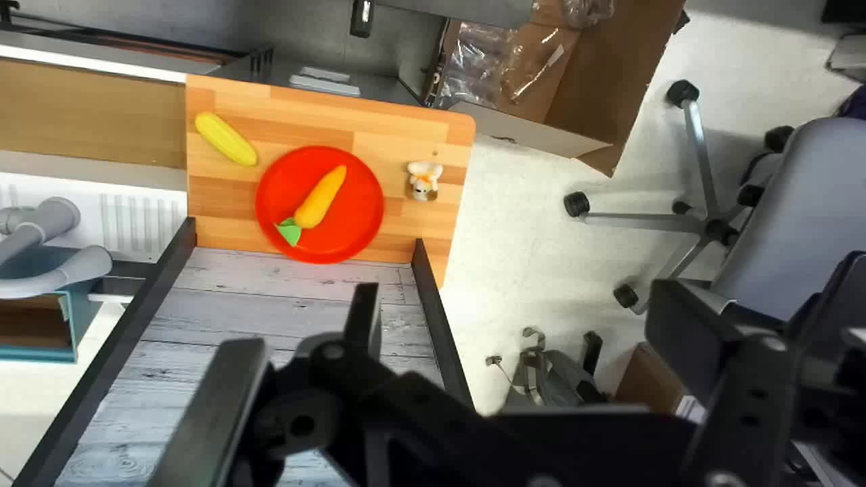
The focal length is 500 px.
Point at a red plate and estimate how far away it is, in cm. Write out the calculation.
Pixel: (358, 224)
Edge pixels: (255, 204), (383, 204)
Size in the image = 383 - 255 = 128 px
Physical size ≈ 18.1 cm
Depth = focal length · physical size / size in the image = 500 · 18.1 / 128 = 70.7 cm
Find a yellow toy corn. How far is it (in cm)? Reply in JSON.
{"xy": [226, 139], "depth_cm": 64.8}
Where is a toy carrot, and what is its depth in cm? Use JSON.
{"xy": [322, 199], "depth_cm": 68.3}
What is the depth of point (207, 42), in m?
1.11
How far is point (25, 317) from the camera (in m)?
0.66
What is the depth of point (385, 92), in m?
0.93
